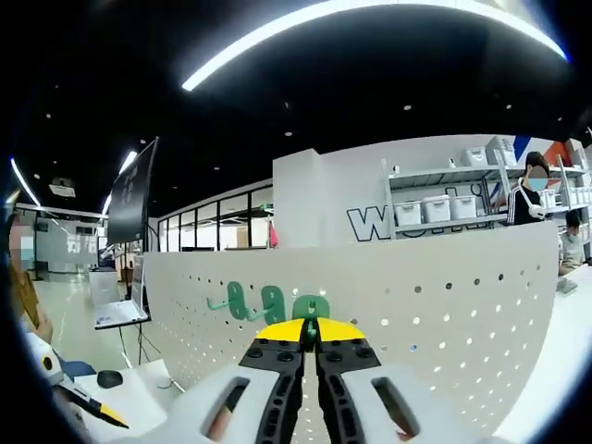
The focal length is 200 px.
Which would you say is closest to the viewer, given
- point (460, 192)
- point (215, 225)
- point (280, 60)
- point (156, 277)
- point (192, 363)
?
point (192, 363)

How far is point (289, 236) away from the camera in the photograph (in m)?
2.77

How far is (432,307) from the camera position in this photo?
0.12 m

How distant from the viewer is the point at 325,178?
9.358 feet

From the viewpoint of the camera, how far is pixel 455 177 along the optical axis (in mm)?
1785

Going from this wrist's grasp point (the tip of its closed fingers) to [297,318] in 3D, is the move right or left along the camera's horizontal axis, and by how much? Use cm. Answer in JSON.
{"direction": "left", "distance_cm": 1.8}

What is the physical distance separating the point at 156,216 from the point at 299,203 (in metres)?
5.52

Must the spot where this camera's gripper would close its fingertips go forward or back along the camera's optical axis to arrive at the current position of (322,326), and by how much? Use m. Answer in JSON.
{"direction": "back", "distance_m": 0.029}

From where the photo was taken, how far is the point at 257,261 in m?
0.19

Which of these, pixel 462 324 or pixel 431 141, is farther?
pixel 431 141

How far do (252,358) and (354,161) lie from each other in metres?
2.88

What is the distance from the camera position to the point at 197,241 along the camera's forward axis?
4.64 metres

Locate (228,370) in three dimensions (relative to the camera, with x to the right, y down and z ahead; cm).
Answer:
(-2.8, 5.0, 5.1)

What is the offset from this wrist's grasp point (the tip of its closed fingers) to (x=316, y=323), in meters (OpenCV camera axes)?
(-0.006, 0.002, -0.020)

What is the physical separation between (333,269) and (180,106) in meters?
2.73

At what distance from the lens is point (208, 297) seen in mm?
224

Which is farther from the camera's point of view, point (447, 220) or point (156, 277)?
point (447, 220)

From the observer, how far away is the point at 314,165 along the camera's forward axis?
9.120 ft

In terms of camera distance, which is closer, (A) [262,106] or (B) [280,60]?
(B) [280,60]

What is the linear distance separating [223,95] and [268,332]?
2.51m

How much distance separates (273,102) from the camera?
78.53 inches

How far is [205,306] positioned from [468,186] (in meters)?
2.93

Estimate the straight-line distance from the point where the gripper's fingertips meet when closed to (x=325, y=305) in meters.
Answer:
0.007

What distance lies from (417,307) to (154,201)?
589.8cm

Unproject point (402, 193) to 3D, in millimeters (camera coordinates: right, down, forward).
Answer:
(1217, -430, 2267)

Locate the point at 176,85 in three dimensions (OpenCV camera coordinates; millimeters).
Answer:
(-1475, -1597, 1378)

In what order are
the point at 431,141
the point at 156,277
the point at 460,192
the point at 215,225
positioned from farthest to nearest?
the point at 215,225
the point at 431,141
the point at 460,192
the point at 156,277
